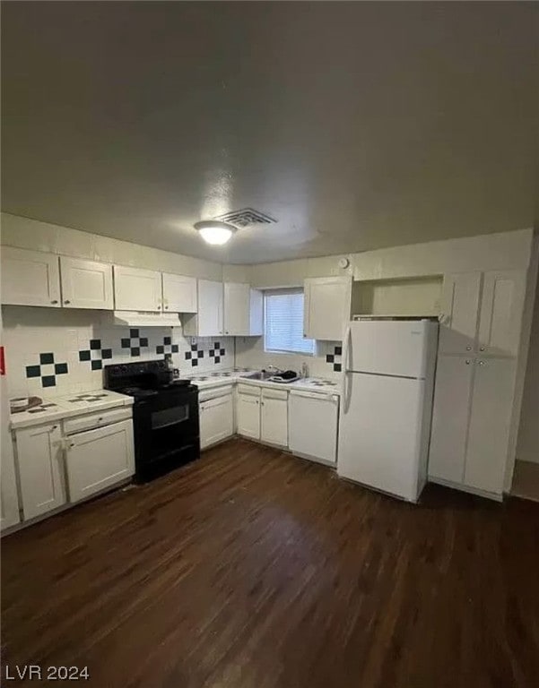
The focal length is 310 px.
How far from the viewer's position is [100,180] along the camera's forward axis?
66.3 inches

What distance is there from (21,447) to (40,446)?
0.39ft

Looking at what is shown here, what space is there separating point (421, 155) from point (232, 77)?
907 millimetres

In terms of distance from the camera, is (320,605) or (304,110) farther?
(320,605)

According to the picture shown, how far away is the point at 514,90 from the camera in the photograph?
3.33 feet

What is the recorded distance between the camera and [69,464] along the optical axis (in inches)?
93.8

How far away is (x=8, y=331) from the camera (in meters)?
2.45

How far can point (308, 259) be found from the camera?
3.63 m

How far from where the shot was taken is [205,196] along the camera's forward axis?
1860 millimetres

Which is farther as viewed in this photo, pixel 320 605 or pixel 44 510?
pixel 44 510

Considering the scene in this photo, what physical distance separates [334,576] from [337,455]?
1290mm

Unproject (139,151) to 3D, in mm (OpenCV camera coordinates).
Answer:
(-584, -864, 1395)

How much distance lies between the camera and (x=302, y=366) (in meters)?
3.92

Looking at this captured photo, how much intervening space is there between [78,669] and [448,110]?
2.72 meters

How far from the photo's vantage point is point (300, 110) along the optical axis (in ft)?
3.69

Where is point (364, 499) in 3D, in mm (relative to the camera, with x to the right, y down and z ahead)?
(828, 1356, 2705)

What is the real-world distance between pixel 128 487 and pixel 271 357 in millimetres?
2232

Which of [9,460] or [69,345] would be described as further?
[69,345]

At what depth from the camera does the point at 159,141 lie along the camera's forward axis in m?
1.32

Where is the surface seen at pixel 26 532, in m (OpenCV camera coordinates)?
(-1.74, 1.35, 2.22)

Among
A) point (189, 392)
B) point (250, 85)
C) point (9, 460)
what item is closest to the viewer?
point (250, 85)

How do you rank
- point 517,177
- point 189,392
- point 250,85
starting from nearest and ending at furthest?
point 250,85
point 517,177
point 189,392

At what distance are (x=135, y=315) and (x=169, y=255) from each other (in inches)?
31.3
